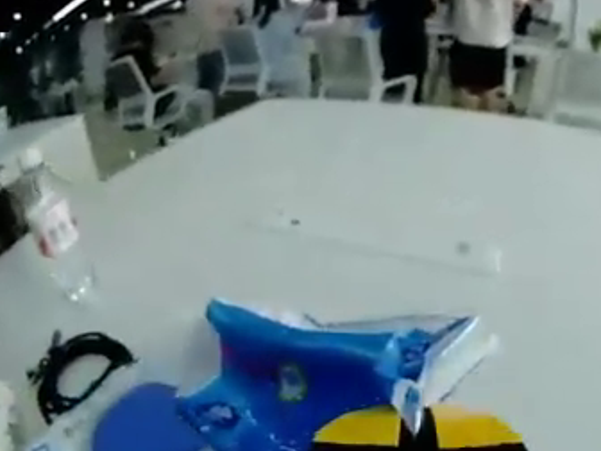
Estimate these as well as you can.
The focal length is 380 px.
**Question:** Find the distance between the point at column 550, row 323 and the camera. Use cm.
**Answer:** 25.1 cm

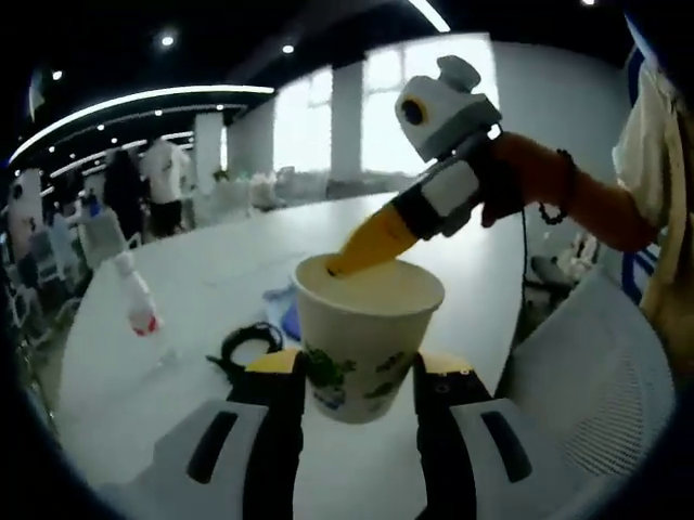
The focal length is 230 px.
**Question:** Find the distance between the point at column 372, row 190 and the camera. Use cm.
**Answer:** 253.5 cm

